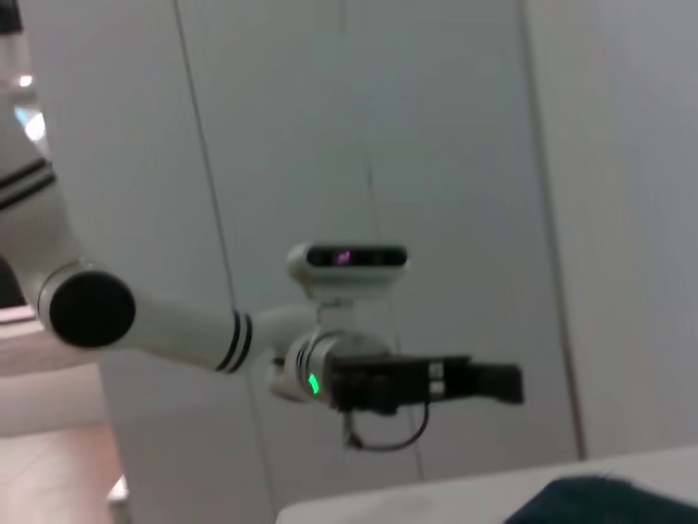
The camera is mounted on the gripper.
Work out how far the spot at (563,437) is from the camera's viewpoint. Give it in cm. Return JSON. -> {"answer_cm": 132.5}
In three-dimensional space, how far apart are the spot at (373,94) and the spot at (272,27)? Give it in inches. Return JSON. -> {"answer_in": 9.1}
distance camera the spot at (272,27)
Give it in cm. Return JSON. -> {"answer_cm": 127.6}
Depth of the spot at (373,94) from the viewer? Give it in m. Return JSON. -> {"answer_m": 1.275}
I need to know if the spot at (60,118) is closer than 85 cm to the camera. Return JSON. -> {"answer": false}
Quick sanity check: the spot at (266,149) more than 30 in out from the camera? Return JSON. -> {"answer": true}
